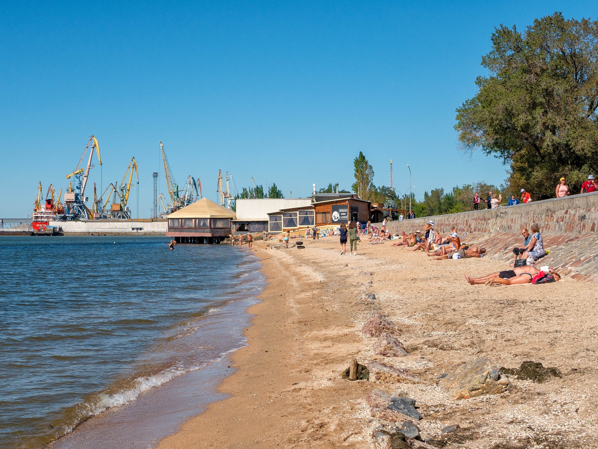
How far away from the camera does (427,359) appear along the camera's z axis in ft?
20.0

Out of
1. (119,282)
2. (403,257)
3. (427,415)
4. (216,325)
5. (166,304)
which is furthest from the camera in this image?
(119,282)

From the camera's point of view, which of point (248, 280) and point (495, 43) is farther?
point (495, 43)

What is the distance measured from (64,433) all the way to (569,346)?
6.00 m

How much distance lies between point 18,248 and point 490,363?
7740cm

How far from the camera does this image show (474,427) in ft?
12.9

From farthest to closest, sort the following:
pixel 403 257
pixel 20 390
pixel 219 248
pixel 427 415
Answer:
1. pixel 219 248
2. pixel 403 257
3. pixel 20 390
4. pixel 427 415

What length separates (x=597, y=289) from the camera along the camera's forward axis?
8023mm

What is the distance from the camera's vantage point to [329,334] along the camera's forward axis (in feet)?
28.2

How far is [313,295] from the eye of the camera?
1376 cm

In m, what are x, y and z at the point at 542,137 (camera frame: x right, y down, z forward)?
(13.33, -4.75, 25.81)

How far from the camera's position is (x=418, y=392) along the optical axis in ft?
16.1

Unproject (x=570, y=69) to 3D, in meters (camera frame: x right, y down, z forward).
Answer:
(14.93, -8.52, 25.89)

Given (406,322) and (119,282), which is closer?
(406,322)

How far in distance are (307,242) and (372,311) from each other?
34680mm

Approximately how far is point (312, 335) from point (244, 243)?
57062 millimetres

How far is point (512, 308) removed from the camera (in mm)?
7781

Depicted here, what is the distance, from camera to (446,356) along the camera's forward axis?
6.09 m

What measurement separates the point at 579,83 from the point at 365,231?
22723mm

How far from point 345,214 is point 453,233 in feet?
99.7

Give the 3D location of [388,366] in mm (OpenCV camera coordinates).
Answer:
(1087, 1728, 5750)

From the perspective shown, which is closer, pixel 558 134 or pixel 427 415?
pixel 427 415

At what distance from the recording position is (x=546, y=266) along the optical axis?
9.86 metres
